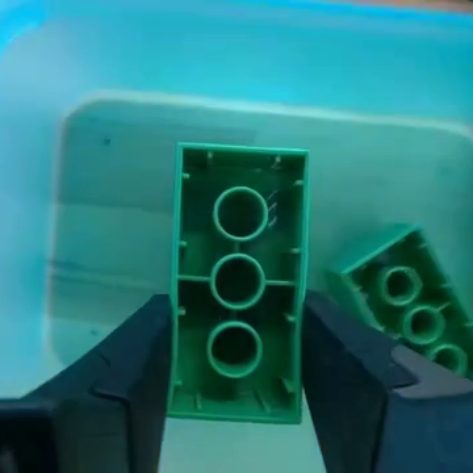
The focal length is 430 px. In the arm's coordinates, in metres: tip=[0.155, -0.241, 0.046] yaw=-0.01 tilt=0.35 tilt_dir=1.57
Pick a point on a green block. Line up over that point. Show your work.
Green block: pixel (239, 268)
Where the gripper would land: (233, 310)
Gap right in the image ≈ 0.001 m
Gap up in the image ≈ 0.011 m
Image right, in the arm's axes = (cos(yaw), sin(yaw)) = (cos(-0.01), sin(-0.01)) = (1.000, -0.010)
Image up, in the arm's axes = (-sin(yaw), cos(yaw)) = (0.010, 1.000)
Move = gap right × image right + gap up × image up = 0.001 × (1.000, -0.010) + 0.011 × (0.010, 1.000) = (0.001, 0.011) m
New position = tip + move = (0.155, -0.241) + (0.001, 0.011) = (0.156, -0.230) m
Length of the move = √(0.001² + 0.011²) = 0.011 m
Lined up already (within 0.02 m)? 0.011 < 0.02, so yes
